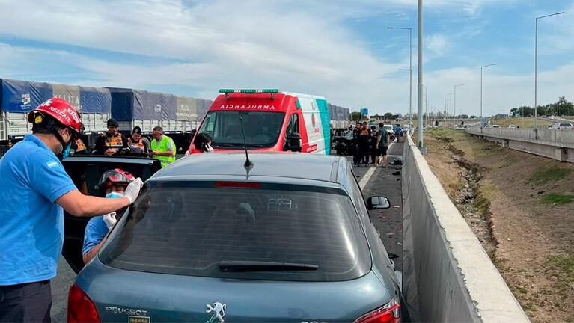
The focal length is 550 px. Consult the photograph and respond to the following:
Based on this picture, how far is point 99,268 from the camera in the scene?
284cm

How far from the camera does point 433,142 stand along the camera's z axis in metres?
52.1

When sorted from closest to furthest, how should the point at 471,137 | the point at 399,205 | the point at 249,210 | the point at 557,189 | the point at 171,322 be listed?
the point at 171,322
the point at 249,210
the point at 399,205
the point at 557,189
the point at 471,137

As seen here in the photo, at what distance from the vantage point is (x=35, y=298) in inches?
119

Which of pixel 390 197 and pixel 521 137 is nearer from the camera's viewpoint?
pixel 390 197

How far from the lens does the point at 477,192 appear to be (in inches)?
722

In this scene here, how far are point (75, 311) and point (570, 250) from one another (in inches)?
339

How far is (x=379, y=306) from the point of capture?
2.61 m

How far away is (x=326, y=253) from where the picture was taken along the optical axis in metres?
2.82

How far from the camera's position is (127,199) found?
3.38 meters

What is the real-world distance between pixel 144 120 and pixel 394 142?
29.1 m

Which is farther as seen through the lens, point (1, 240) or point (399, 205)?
point (399, 205)

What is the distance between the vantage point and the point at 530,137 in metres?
29.4

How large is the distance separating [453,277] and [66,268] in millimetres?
5218

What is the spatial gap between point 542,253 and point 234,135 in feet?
21.0

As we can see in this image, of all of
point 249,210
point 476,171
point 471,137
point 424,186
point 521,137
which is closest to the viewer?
point 249,210

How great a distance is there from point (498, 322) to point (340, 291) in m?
0.75

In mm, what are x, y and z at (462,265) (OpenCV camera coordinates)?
(1099, 648, 3457)

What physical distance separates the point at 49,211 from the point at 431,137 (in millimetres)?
66487

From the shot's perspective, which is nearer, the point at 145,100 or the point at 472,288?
the point at 472,288

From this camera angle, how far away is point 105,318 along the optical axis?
2629mm

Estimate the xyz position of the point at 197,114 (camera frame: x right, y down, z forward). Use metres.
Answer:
(-6.27, -3.29, 38.94)

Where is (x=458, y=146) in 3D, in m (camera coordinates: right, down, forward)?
(15.23, -1.30, 49.16)
